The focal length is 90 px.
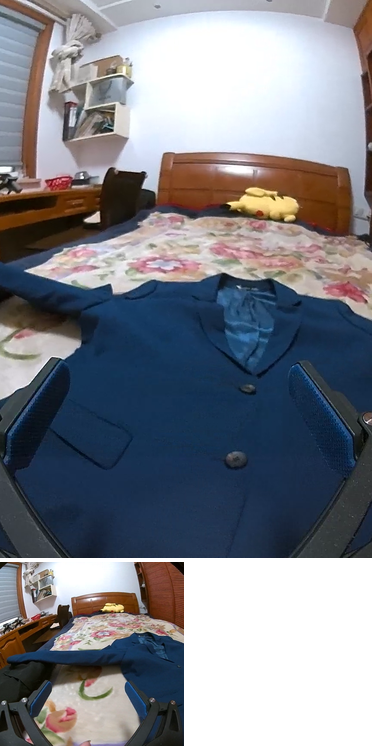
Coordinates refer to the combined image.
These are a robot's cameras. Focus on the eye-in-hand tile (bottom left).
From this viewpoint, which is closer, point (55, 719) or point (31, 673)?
point (55, 719)

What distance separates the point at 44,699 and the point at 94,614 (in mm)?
1592

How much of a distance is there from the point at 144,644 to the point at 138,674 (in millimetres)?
190

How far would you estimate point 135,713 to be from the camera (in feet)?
0.49

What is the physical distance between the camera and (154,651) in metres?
0.33

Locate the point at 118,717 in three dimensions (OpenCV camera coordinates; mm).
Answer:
(60, 139, 149)

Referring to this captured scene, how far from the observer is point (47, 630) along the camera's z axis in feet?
4.79

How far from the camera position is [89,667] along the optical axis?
324 mm

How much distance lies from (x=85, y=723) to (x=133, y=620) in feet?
4.06

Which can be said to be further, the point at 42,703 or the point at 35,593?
the point at 35,593

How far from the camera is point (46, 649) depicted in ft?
1.79

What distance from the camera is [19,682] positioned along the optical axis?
150 mm

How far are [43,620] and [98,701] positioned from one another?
157.5cm

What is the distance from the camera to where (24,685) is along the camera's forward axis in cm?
15.5

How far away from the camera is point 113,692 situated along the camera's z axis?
8.69 inches

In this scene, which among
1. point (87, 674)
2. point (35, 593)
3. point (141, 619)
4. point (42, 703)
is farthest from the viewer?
point (35, 593)

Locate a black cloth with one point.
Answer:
(4, 686)

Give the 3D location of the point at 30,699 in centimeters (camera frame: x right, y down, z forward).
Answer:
(-5.9, 4.3, 6.0)
